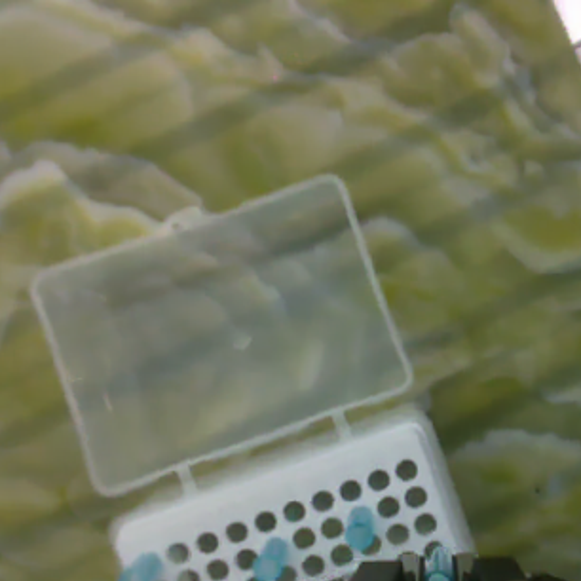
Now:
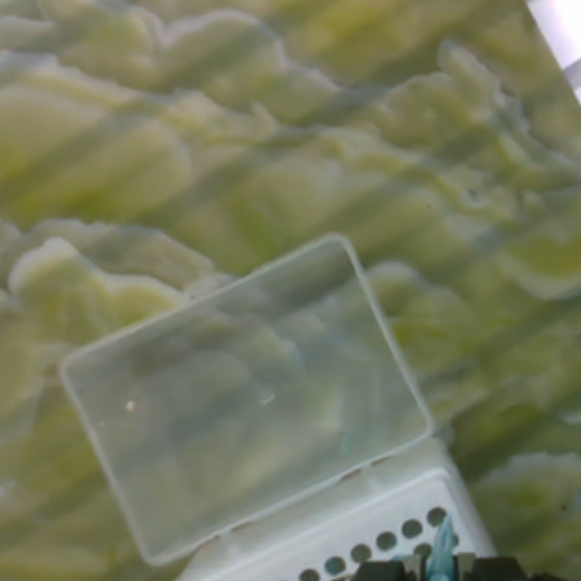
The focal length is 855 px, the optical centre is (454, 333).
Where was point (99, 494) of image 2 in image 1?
[60, 426]
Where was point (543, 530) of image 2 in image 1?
[515, 512]
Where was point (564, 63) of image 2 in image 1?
[575, 37]
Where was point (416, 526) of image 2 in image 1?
[384, 478]
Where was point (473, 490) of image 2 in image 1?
[448, 457]
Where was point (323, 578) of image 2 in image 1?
[280, 524]
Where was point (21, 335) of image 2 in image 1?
out of view
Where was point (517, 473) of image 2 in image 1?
[493, 449]
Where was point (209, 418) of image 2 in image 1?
[181, 360]
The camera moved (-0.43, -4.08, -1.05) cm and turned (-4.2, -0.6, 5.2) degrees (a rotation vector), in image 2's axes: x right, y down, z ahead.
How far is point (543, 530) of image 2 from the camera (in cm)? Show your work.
In image 1: (515, 512)
Lens distortion: small
Without the rotation = (515, 512) rotated by (4.2, 0.6, -5.2) degrees = (536, 441)
Disparity in y = 441 − 530 = -89 px
Pixels from centre = 441 − 333 = 108 px
Depth = (focal length × move down − pixels from centre × move ahead) ÷ disparity = (855 × (-4.08) − 108 × (-1.05)) ÷ (-89) = (-3488.4 − (-113.4)) ÷ (-89) = -3375 ÷ (-89) = 37.9 cm
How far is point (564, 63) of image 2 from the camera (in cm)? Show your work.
In image 1: (575, 37)
Lens distortion: small
Without the rotation = (575, 37) rotated by (4.2, 0.6, -5.2) degrees = (557, -46)
Disparity in y = -46 − 63 = -109 px
Pixels from centre = -46 − 333 = -379 px
Depth = (focal length × move down − pixels from centre × move ahead) ÷ disparity = (855 × (-4.08) − (-379) × (-1.05)) ÷ (-109) = (-3488.4 − 397.95) ÷ (-109) = -3886.35 ÷ (-109) = 35.7 cm
